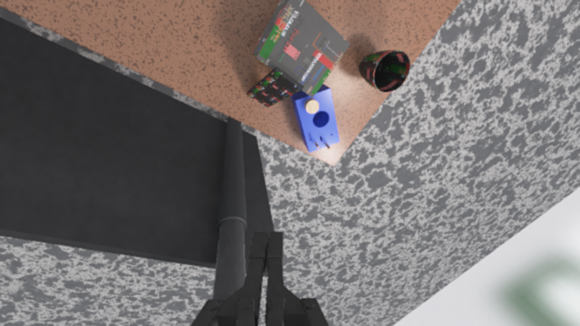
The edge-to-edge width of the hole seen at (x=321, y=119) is 4.0 cm.
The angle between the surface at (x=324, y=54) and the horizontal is 0°.
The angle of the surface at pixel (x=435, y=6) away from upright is 90°.
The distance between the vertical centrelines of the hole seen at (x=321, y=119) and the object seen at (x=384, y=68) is 16.4 cm.
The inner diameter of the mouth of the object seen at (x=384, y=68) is 7.8 cm.
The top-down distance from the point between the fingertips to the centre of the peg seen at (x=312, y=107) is 13.5 cm.
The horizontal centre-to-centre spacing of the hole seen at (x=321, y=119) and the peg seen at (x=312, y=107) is 4.4 cm.
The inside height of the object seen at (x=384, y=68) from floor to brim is 8.6 cm.
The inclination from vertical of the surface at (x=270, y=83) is 32°.
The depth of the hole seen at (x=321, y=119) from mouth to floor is 4.7 cm.
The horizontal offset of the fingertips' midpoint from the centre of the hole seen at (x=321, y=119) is 16.9 cm.
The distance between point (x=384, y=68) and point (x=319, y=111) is 17.6 cm.
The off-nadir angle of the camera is 34°.
